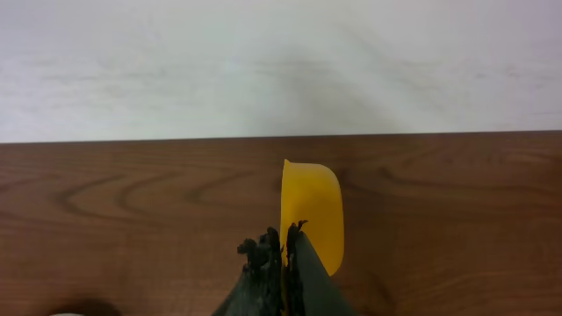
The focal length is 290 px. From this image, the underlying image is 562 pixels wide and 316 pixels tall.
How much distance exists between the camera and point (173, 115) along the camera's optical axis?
0.435 metres

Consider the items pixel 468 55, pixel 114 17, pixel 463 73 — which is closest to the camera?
pixel 114 17

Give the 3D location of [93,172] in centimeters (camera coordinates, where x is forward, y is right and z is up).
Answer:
(45.3, -29.5, -2.6)

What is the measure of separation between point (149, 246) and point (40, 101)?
0.257 metres

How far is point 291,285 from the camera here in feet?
0.220

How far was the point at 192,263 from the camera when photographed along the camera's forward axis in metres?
0.380

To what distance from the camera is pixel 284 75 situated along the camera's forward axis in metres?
0.378

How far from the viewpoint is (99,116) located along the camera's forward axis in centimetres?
43.1

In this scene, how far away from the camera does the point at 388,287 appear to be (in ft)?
1.204

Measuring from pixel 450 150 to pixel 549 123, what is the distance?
0.180 metres

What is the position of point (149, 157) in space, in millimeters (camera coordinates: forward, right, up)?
(467, -211, -2)

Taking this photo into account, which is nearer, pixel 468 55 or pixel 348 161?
pixel 468 55

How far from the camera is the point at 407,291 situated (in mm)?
365

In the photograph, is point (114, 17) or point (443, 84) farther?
point (443, 84)

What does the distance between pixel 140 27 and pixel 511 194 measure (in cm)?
56.9

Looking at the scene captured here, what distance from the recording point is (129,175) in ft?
1.474

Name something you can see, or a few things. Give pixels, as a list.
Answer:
- scoop [313,211]

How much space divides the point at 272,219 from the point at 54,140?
0.393 metres
